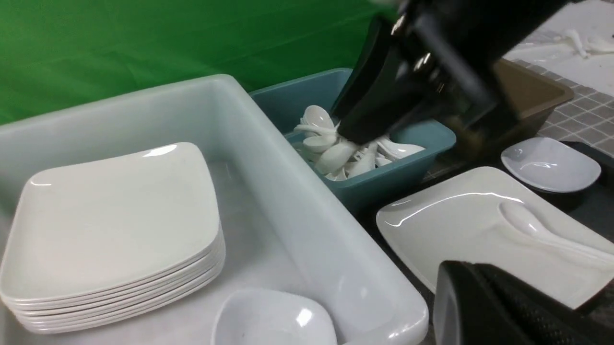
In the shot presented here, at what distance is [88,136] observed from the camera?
2.074 ft

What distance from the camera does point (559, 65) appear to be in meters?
1.03

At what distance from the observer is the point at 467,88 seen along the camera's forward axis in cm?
21.6

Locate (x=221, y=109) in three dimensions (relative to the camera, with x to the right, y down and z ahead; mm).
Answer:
(-140, -111, 696)

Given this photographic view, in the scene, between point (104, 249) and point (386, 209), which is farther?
point (386, 209)

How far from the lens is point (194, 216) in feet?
1.76

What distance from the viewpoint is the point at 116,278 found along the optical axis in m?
0.47

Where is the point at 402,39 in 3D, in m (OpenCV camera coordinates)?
(0.053, -0.080, 0.248)

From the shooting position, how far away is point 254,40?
72.7cm

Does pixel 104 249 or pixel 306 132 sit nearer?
pixel 104 249

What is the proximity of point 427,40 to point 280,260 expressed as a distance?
0.40m

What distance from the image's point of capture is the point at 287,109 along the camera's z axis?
810 millimetres

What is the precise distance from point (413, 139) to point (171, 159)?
0.38 meters

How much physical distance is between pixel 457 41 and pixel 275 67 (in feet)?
1.90

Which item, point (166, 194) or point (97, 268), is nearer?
point (97, 268)

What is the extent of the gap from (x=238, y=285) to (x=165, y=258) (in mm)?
104

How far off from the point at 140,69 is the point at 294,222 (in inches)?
13.64

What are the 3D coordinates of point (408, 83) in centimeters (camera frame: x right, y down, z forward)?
(5.5, -5.2, 23.9)

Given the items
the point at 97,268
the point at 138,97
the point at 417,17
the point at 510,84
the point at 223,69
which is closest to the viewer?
the point at 417,17

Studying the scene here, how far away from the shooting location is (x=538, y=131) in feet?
2.61

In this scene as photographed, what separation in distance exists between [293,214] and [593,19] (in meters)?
1.23

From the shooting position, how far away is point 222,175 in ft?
2.39

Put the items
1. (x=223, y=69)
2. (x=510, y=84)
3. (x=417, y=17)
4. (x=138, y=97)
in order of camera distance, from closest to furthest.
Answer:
1. (x=417, y=17)
2. (x=138, y=97)
3. (x=223, y=69)
4. (x=510, y=84)
